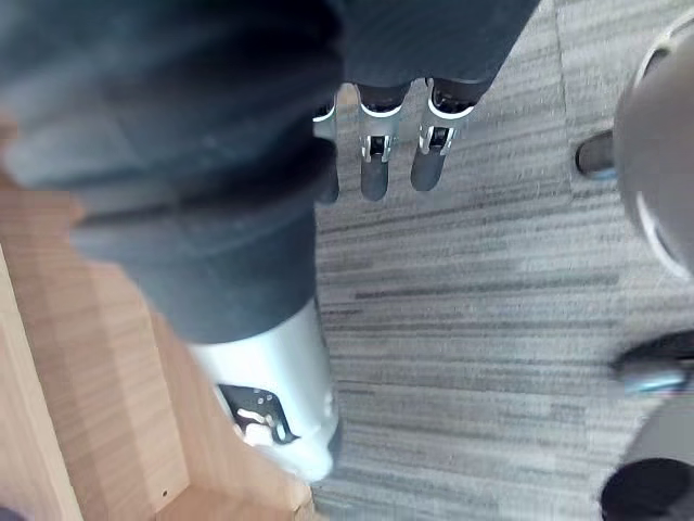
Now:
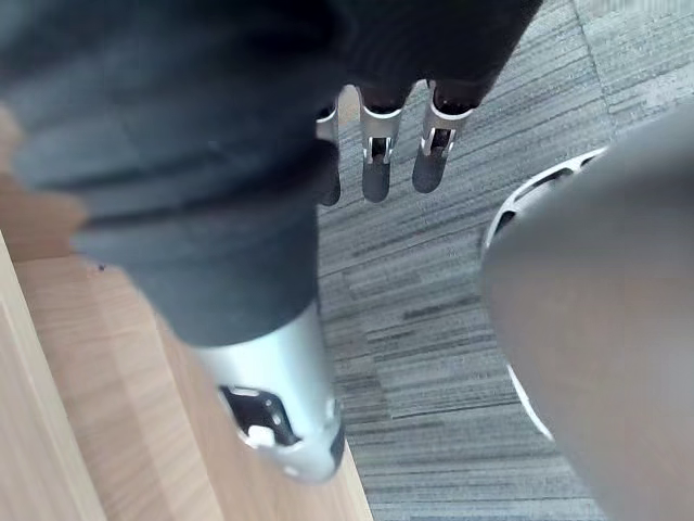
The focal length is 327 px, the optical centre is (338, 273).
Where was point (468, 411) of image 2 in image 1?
[395, 387]
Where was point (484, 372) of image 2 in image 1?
[414, 356]
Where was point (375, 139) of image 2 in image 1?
on the gripper
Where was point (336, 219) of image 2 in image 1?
hidden
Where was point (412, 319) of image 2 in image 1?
[362, 299]
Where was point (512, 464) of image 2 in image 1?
[423, 436]
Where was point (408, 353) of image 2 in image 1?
[353, 328]
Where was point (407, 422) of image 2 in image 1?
[343, 387]
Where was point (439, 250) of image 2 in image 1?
[395, 242]
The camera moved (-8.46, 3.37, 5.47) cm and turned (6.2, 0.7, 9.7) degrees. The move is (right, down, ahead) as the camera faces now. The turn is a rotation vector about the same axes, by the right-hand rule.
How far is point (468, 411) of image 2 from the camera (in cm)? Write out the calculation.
In image 1: (395, 387)
Lens distortion: small
With the camera's turn undone = (395, 387) rotated by (-6.2, -0.7, -9.7) degrees = (415, 416)
Parallax in x = 415 - 468 = -53 px
Pixels from centre = 415 - 338 = 77 px
Depth = (focal length * move right - pixels from centre * move ahead) / parallax = (327 * (-8.46) - 77 * 5.47) / (-53) = (-2766.42 - 421.19) / (-53) = -3187.61 / (-53) = 60.1 cm
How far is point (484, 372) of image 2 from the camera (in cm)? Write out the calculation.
In image 1: (414, 356)
Lens distortion: small
With the camera's turn undone = (414, 356) rotated by (-6.2, -0.7, -9.7) degrees = (428, 380)
Parallax in x = 428 - 484 = -56 px
Pixels from centre = 428 - 338 = 90 px
Depth = (focal length * move right - pixels from centre * move ahead) / parallax = (327 * (-8.46) - 90 * 5.47) / (-56) = (-2766.42 - 492.3) / (-56) = -3258.72 / (-56) = 58.2 cm
